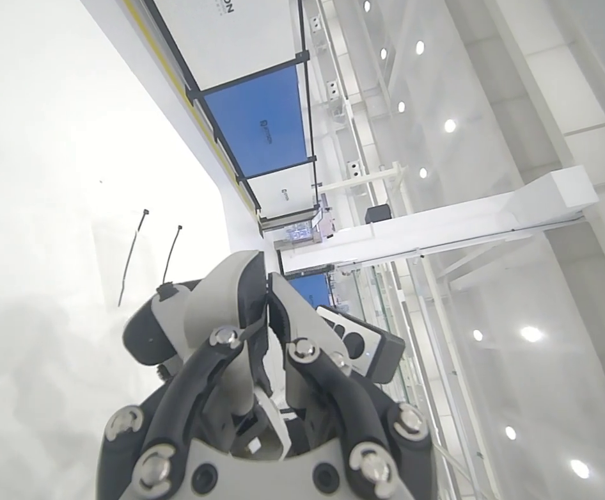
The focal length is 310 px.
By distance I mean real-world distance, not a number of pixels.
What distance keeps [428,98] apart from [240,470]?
4966 millimetres

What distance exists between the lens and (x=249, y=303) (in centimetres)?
10.9

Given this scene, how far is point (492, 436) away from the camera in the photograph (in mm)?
3978

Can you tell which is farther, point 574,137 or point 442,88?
point 442,88

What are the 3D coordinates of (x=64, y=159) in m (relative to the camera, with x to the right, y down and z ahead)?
(-0.213, -0.082, 0.239)

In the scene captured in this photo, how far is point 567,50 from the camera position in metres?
2.944

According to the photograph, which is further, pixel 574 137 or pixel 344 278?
pixel 344 278

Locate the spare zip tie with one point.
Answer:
(146, 212)

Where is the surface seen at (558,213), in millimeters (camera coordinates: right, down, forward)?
(2209, -309, 2800)

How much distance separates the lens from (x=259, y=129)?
2605 mm

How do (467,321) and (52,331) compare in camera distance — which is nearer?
(52,331)

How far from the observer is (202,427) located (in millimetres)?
69

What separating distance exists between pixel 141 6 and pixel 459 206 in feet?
11.545

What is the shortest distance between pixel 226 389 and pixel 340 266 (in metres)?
4.082

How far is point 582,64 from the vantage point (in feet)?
9.251

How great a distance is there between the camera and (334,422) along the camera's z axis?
0.071 meters

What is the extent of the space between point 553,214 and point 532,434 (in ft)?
8.240

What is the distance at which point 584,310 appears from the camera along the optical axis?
2.955 metres
